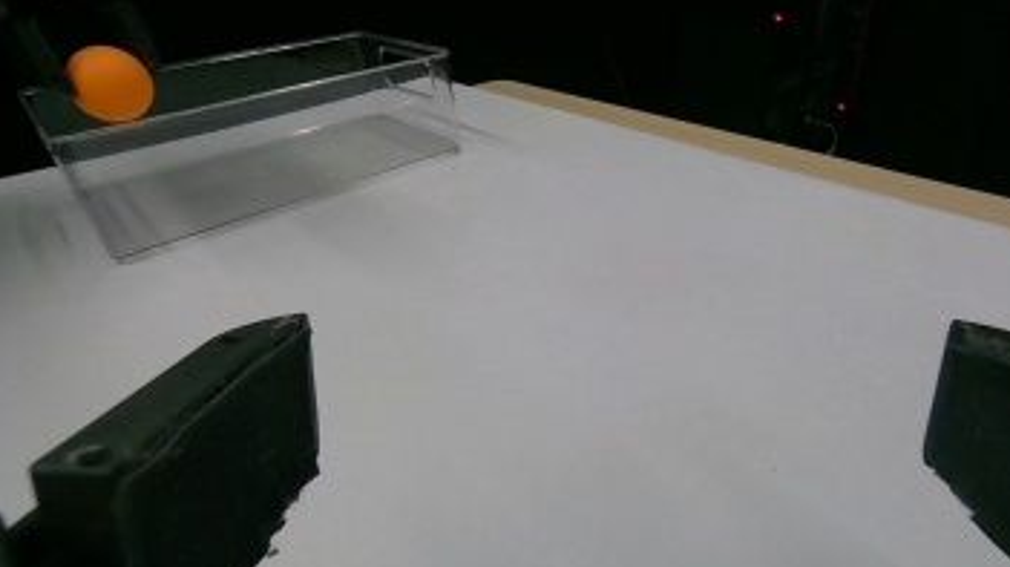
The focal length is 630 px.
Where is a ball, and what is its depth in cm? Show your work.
Pixel: (110, 82)
Edges: (110, 47), (110, 122)
Apparent size = 122 - 47 = 75 px
Real size: about 4.1 cm
Distance = focal length * real size / apparent size = 630 * 4.1 / 75 = 34.4 cm
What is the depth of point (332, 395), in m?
0.265
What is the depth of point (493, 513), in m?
0.209
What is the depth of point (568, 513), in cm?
20.7
